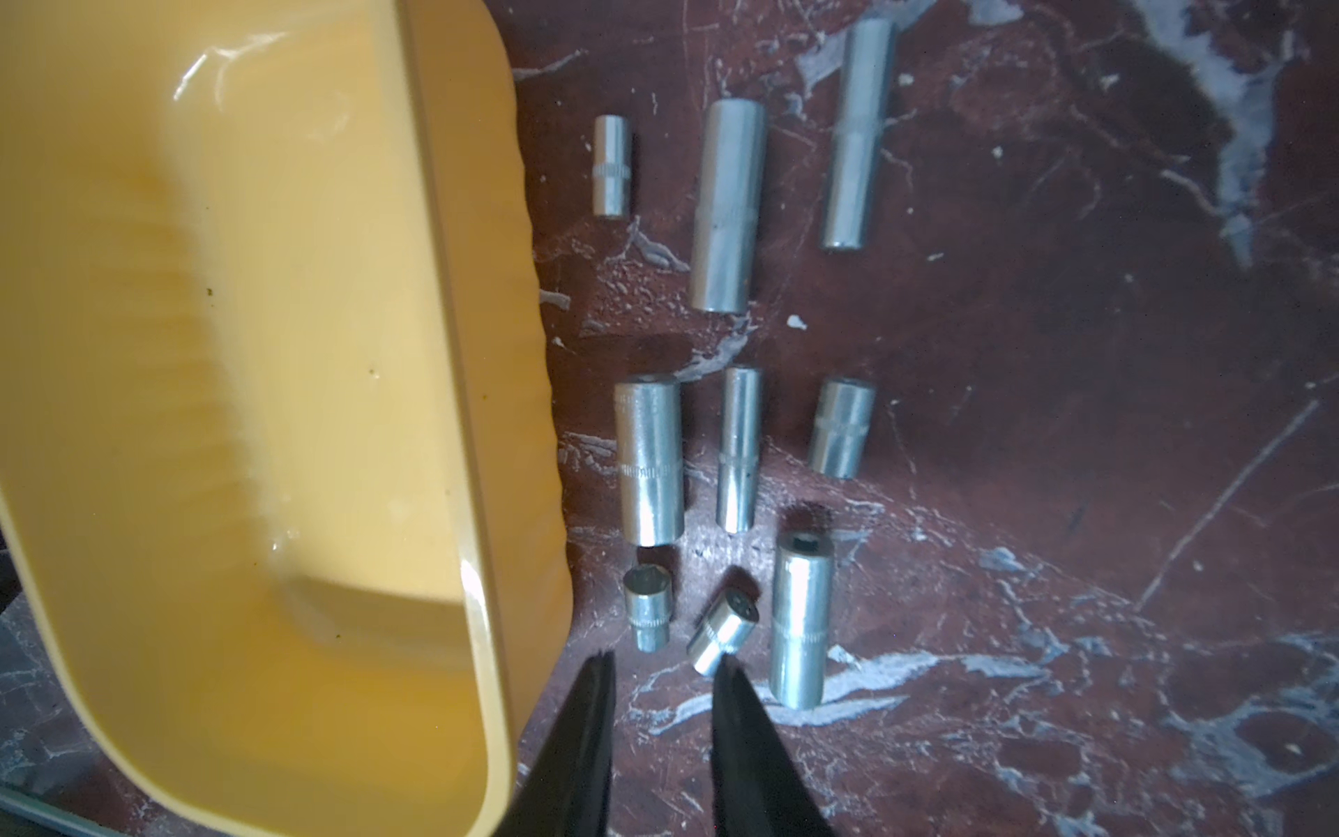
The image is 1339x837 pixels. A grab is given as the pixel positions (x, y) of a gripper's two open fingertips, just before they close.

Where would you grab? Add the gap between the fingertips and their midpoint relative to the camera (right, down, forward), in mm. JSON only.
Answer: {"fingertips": [[787, 723], [809, 487]], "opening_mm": 79, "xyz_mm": [44, 59, 150]}

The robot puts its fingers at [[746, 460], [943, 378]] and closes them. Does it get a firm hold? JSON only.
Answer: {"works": false, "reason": "blocked"}

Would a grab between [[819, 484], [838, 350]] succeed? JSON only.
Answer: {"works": true}

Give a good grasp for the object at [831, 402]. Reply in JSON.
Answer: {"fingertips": [[833, 324], [845, 511]]}

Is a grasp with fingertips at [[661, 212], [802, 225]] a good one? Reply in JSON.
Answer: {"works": true}

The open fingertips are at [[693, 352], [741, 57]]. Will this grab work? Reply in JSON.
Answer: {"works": true}

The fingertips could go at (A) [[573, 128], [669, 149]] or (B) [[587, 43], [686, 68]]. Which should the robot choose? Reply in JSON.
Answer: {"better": "A", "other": "misses"}

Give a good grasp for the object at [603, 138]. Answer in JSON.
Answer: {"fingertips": [[566, 176], [670, 171]]}

